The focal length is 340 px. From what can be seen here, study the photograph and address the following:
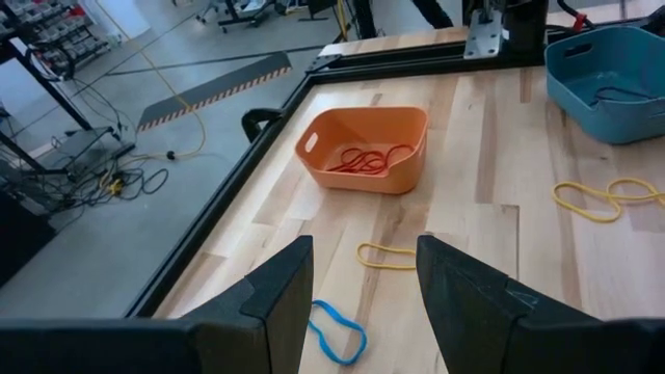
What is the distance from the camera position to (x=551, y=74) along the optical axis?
0.429m

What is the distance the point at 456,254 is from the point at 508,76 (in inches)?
19.79

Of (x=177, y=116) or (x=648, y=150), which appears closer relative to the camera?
(x=648, y=150)

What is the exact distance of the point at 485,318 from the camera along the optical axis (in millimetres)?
66

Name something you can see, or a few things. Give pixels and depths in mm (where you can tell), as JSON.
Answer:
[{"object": "yellow band", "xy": [387, 256]}, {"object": "blue band", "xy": [338, 331]}, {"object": "orange basket", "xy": [366, 148], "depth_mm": 467}]

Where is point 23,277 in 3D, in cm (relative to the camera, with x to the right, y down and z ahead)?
(-183.6, 51.7, 196.0)

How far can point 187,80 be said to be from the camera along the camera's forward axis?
11.728 ft

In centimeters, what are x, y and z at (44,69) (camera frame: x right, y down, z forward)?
(-258.7, -107.5, 295.8)

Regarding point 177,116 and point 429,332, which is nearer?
point 429,332

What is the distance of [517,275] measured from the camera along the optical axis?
0.952ft

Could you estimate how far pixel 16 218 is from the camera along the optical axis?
1.972 m

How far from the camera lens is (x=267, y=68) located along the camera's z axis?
124.62 inches

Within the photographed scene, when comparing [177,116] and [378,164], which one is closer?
[378,164]

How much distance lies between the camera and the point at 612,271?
0.887 feet

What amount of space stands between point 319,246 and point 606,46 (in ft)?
1.424

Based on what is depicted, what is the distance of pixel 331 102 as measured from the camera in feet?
1.944

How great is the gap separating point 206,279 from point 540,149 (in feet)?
1.359

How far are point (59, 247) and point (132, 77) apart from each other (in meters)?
2.915
